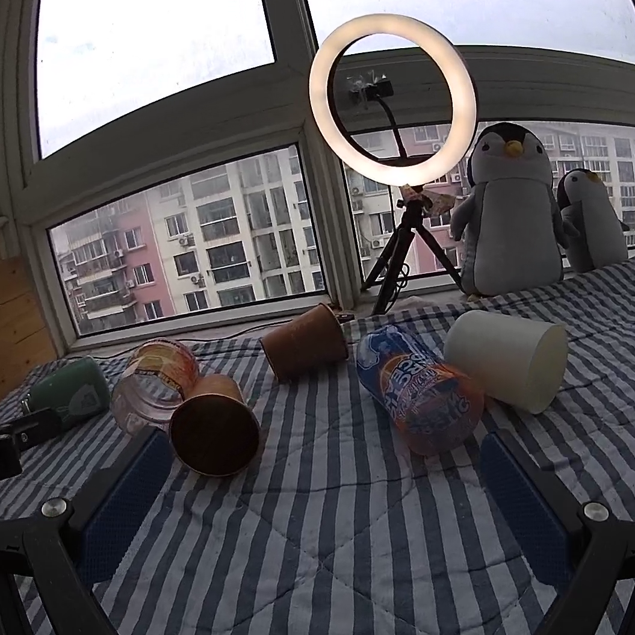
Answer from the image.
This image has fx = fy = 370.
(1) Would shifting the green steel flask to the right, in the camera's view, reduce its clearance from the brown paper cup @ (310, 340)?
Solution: yes
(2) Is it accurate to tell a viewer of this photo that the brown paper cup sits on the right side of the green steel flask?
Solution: yes
